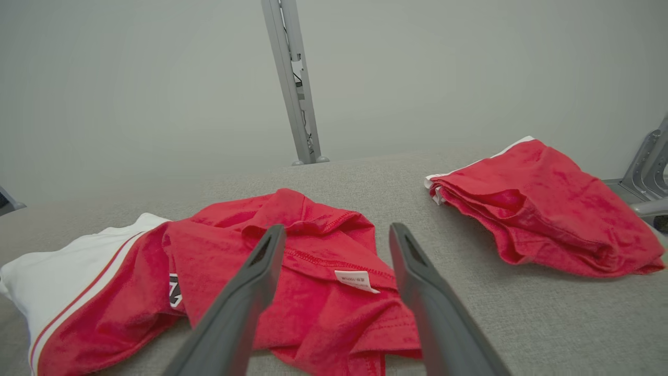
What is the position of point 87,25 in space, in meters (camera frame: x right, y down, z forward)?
(-0.552, -0.410, 0.543)

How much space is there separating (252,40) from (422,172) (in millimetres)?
494

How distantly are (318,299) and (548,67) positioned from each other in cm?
78.7

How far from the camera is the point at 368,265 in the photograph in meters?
0.210

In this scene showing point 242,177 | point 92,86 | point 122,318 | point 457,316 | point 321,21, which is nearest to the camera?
point 457,316

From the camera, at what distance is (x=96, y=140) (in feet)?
2.287

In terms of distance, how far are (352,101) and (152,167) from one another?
0.608m

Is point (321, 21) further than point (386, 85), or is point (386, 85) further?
point (386, 85)

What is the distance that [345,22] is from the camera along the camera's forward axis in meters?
0.561

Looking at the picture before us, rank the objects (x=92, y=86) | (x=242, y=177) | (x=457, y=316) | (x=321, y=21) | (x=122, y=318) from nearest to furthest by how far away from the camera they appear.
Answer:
(x=457, y=316)
(x=122, y=318)
(x=242, y=177)
(x=321, y=21)
(x=92, y=86)

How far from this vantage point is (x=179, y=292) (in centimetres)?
17.8

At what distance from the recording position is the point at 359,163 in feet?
1.411

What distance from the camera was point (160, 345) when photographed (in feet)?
0.654

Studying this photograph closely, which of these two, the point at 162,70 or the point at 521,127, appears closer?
the point at 162,70

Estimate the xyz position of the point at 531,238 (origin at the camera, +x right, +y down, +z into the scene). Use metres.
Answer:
(0.149, 0.023, 0.192)

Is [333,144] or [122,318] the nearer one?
[122,318]

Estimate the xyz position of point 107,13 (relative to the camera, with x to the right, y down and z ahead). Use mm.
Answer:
(-495, -427, 532)

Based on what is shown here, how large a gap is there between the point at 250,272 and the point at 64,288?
0.220 metres

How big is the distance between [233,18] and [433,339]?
70.3cm

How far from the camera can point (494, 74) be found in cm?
61.8

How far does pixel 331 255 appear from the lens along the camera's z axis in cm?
21.8

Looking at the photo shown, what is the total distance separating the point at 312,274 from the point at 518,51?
0.724 meters

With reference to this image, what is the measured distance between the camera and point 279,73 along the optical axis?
2.031 feet
